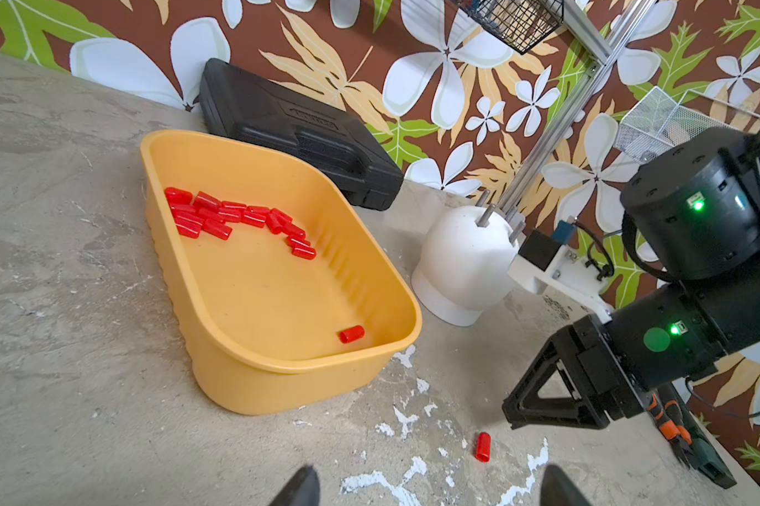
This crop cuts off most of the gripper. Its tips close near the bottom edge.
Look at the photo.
Tell me whether the black case at (252, 110) is left or right of the end effector.

left

am i left of the yellow tray at (263, 307)

nope

gripper pushed 10 cm where it points... still short of the yellow tray at (263, 307)?

yep

Robot, how far up or down in your own frame do you need to shift to line up with the black case at (252, 110) (cm)?

5.7 cm up

